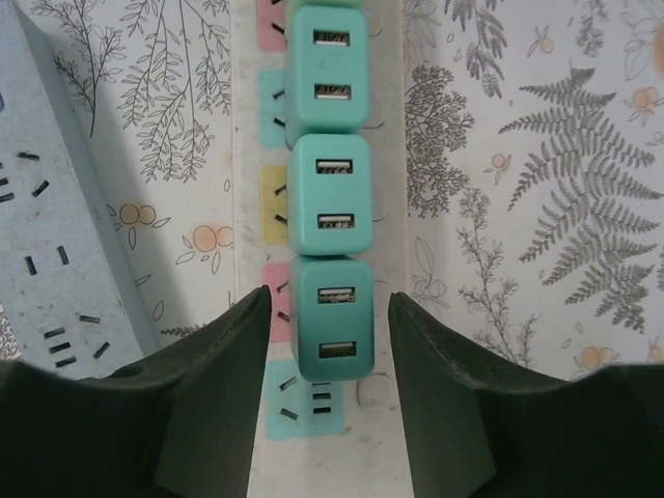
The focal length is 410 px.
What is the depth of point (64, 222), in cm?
16.5
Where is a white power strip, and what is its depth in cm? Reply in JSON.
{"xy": [73, 305], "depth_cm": 16.5}
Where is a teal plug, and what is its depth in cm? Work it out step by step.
Location: (330, 287)
Edge pixels: (331, 259), (333, 381)
Apparent size = √((333 − 331)² + (381 − 259)²) = 122 px
Real size ≈ 4.0 cm
Distance from the camera = focal length × real size / apparent size = 410 × 4.0 / 122 = 13.4 cm
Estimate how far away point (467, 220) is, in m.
0.222
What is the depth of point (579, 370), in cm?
23.2
